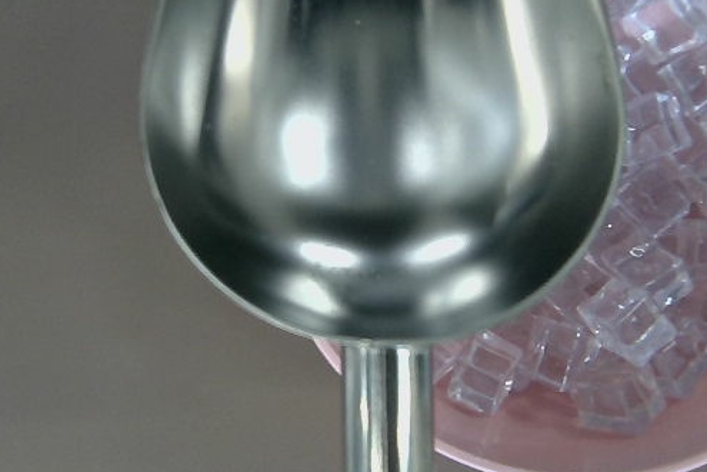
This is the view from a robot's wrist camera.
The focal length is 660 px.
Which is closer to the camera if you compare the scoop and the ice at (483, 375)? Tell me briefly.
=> That would be the scoop.
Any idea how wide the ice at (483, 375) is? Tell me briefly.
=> 21 mm
